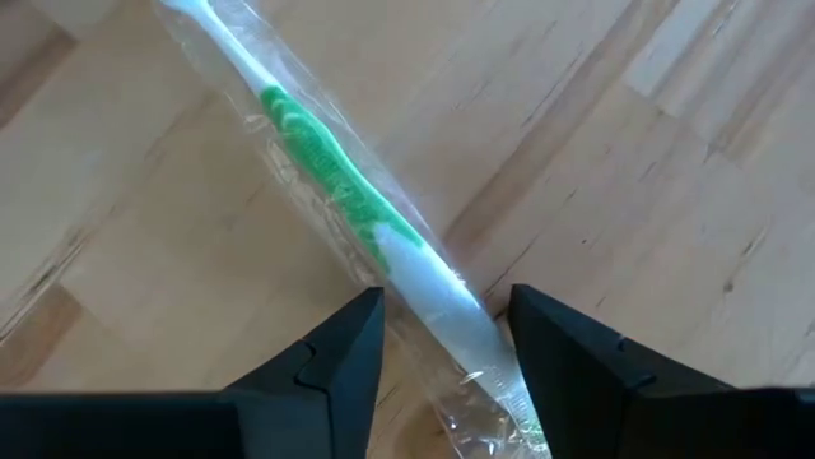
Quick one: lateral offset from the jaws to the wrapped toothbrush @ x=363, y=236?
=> left 2.3 centimetres
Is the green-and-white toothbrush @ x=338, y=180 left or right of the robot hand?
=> left
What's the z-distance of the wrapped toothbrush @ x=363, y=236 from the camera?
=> around 9.6 centimetres
